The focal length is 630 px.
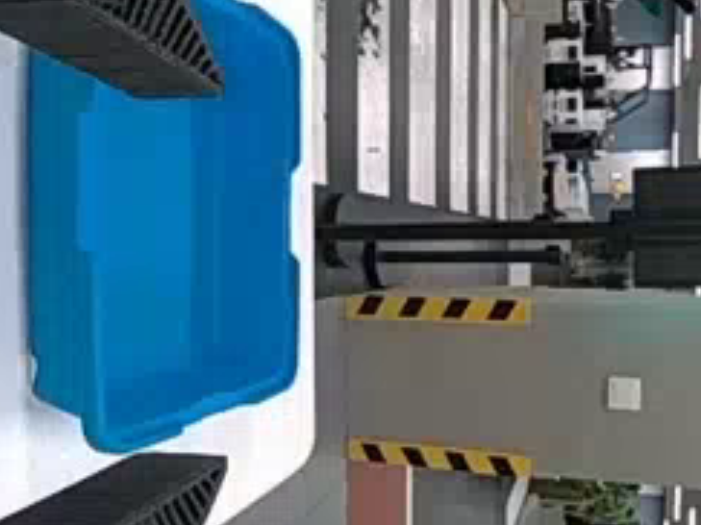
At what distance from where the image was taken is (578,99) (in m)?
9.08

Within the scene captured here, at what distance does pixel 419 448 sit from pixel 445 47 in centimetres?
277.8

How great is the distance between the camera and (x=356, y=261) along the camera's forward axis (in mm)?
2853

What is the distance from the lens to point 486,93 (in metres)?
5.49

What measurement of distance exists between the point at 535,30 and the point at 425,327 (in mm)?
6270

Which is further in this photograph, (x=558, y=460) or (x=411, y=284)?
(x=411, y=284)

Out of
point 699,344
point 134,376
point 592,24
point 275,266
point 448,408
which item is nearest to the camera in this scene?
point 134,376

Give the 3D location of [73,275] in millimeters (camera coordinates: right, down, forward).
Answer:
(-157, 8, 391)

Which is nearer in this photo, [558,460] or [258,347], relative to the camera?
[258,347]

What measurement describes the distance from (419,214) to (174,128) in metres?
3.25

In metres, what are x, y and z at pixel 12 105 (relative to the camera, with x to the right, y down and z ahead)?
(-0.202, -0.096, 0.420)

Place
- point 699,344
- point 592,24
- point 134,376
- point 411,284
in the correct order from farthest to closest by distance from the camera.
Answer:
point 592,24 → point 411,284 → point 699,344 → point 134,376

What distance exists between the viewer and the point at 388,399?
2661 mm

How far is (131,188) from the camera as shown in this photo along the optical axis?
0.51 m

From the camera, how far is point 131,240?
517 mm

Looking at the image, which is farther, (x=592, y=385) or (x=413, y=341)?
(x=413, y=341)

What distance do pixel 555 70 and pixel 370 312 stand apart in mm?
7696

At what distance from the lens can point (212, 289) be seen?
599mm

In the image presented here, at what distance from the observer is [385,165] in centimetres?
320.8

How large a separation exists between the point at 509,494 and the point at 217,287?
5743mm

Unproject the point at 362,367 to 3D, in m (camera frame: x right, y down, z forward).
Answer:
(0.059, 0.452, 2.707)

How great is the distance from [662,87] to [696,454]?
10.13 meters

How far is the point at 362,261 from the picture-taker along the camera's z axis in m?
2.95
